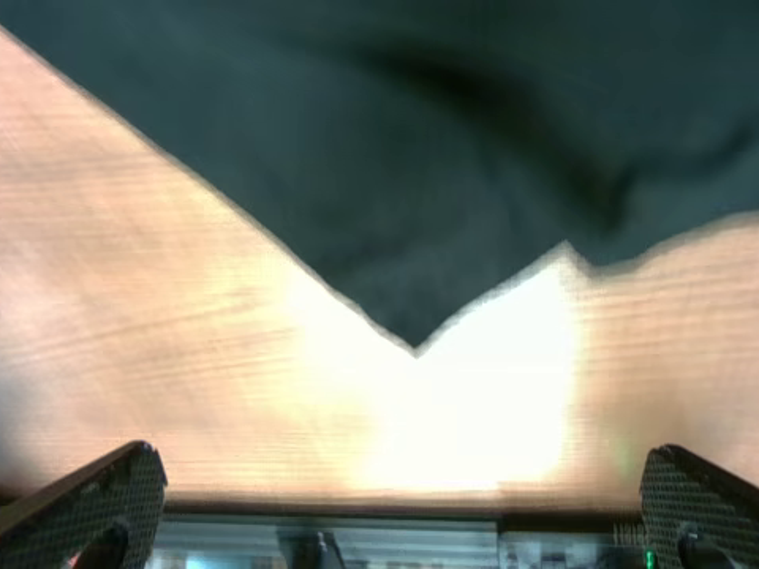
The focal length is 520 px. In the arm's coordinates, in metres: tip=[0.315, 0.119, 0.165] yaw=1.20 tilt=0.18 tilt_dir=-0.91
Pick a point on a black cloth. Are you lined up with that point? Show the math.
Black cloth: at (435, 135)
Spot straight below the gripper: (437, 165)
Gap right in the image ~ -0.002 m
Gap up in the image ~ 0.013 m
Image right, in the arm's axes = (cos(yaw), sin(yaw)) = (cos(1.20), sin(1.20)) = (0.362, 0.932)
Image up, in the arm's axes = (-sin(yaw), cos(yaw)) = (-0.932, 0.362)
Move = gap right * image right + gap up * image up = -0.002 * (0.362, 0.932) + 0.013 * (-0.932, 0.362) = (-0.013, 0.003) m
Goal = tip + move = (0.315, 0.119) + (-0.013, 0.003) = (0.302, 0.122) m
Distance to move = sqrt((-0.013)**2 + 0.003**2) = 0.013 m
Lined up (within 0.02 m)? 0.013 < 0.02, so yes
